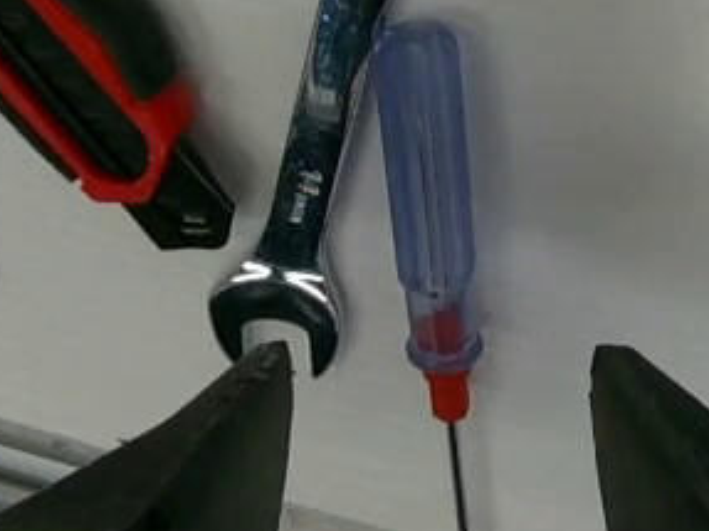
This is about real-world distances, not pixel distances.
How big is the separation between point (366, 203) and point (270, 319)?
1.36 inches

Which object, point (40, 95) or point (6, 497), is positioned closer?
point (40, 95)

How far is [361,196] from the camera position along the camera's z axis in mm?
191

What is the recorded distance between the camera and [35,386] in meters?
0.238

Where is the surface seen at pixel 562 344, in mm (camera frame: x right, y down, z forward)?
(43, 16, 199)

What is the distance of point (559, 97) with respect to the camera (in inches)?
6.75

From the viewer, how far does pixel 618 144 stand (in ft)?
0.570

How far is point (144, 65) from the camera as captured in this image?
0.174 m

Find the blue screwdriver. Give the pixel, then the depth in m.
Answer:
[426,176], 0.177 m

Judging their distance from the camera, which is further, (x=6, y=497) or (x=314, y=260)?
(x=6, y=497)

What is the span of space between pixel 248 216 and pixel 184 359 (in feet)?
0.140

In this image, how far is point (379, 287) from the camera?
0.202 metres

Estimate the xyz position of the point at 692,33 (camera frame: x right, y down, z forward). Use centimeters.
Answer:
(5.8, -4.0, 16.0)

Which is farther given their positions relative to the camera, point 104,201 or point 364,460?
point 364,460

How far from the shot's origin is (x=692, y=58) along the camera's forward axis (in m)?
0.162

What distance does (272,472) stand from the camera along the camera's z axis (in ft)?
0.434

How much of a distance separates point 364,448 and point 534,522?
0.143 ft

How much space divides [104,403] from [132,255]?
0.044 metres
